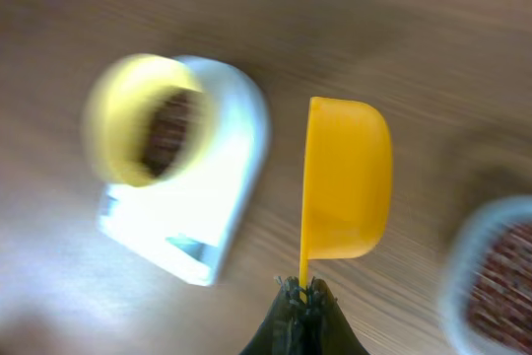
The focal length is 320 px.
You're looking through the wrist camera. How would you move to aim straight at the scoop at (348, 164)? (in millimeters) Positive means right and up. 12, 32
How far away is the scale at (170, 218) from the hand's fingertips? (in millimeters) 282
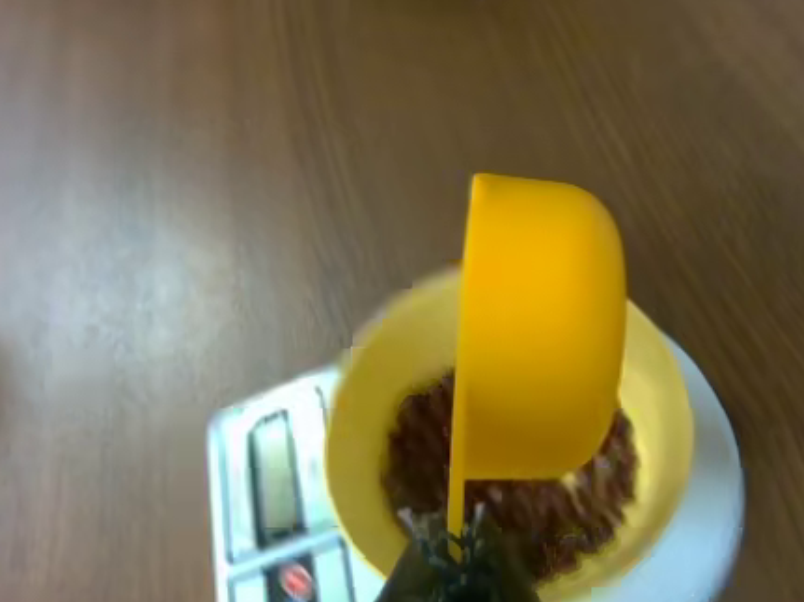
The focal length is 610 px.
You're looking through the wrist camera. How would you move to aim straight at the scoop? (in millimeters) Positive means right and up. 12, 26
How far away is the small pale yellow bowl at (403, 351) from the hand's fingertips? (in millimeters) 140
